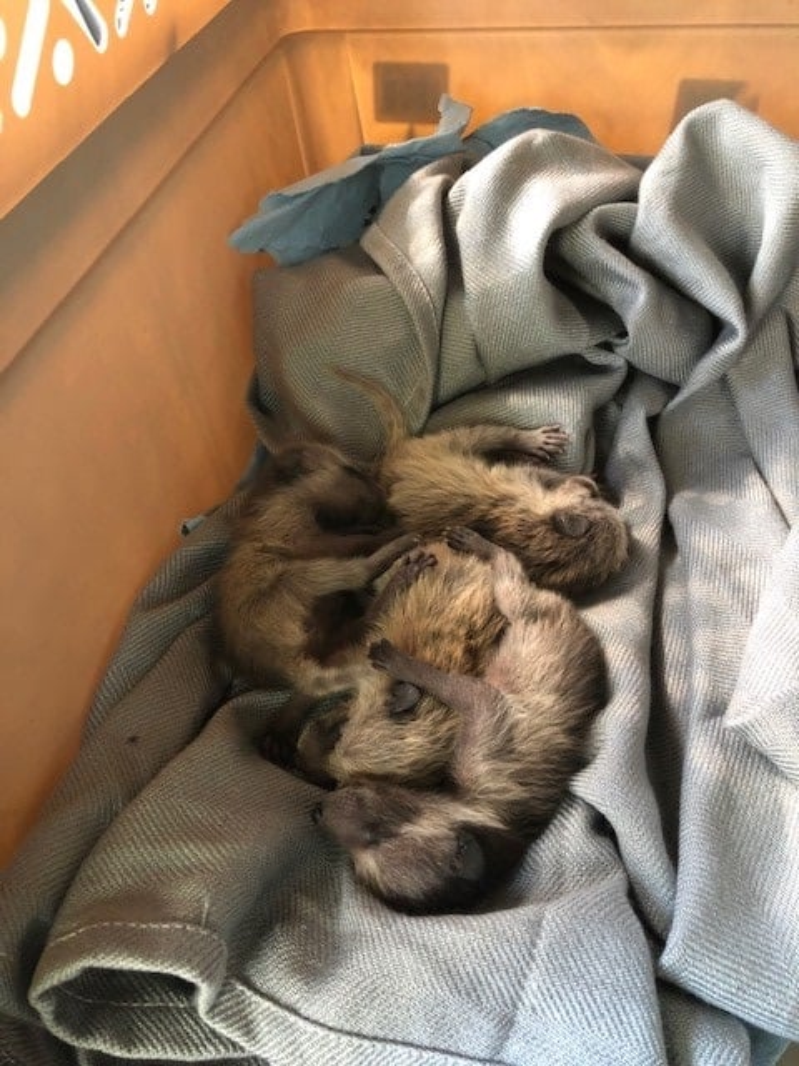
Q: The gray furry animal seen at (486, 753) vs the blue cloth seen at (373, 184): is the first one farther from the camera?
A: no
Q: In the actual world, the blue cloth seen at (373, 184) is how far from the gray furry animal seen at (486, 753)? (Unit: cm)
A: 29.2 cm
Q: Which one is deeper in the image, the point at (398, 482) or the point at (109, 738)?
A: the point at (398, 482)
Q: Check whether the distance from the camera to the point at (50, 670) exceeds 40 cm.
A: yes
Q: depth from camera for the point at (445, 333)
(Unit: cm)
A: 66.7 cm
